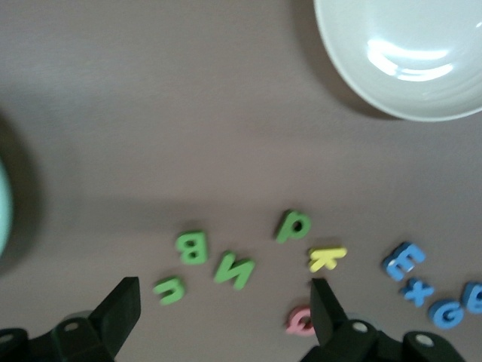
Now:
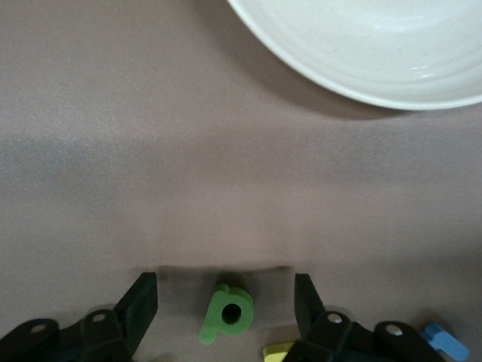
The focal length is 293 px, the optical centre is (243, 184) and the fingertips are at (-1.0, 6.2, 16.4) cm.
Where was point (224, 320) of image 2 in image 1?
[293, 230]
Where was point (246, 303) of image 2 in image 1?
[306, 221]
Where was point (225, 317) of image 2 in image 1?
[293, 229]
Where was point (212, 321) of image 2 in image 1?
[285, 230]
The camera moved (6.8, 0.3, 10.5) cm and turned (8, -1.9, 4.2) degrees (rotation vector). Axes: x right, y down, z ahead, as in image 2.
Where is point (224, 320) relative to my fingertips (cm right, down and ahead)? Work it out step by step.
Same point in image 1: (293, 230)
Lens distortion: small
Without the rotation = (293, 230) rotated by (-8, 1.9, -4.2) degrees = (310, 269)
Shift in x = 310 - 224 = 86 px
Pixels from centre = 310 - 243 = 67 px
Depth = (focal length * move right - pixels from centre * move ahead) / shift = (293 * 6.8 - 67 * 10.5) / 86 = (1992.4 - 703.5) / 86 = 1288.9 / 86 = 15.0 cm
Right of the camera = (x - centre x) * depth / focal length = (224 - 243) * 15.0 / 293 = -1.0 cm
Down from the camera = (y - centre y) * depth / focal length = (320 - 184) * 15.0 / 293 = 7.0 cm
From the fingertips = (right, down, depth) - fingertips = (-1.0, 7.0, 15.0) - (-1.0, 6.2, 16.4) = (0.0, 0.8, -1.4) cm
Is that point where the fingertips would close? yes
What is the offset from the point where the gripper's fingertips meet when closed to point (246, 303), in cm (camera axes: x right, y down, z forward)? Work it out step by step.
Same point in image 1: (306, 221)
Lens distortion: small
Without the rotation = (306, 221) rotated by (-8, 1.9, -4.2) degrees = (322, 259)
Shift in x = 322 - 246 = 76 px
Pixels from centre = 322 - 243 = 79 px
Depth = (focal length * move right - pixels from centre * move ahead) / shift = (293 * 6.8 - 79 * 10.5) / 76 = (1992.4 - 829.5) / 76 = 1162.9 / 76 = 15.3 cm
Right of the camera = (x - centre x) * depth / focal length = (246 - 243) * 15.3 / 293 = 0.2 cm
Down from the camera = (y - centre y) * depth / focal length = (303 - 184) * 15.3 / 293 = 6.2 cm
From the fingertips = (right, down, depth) - fingertips = (0.2, 6.2, 15.3) - (-1.0, 6.2, 16.4) = (1.2, 0.0, -1.1) cm
Is that point where the fingertips would close? yes
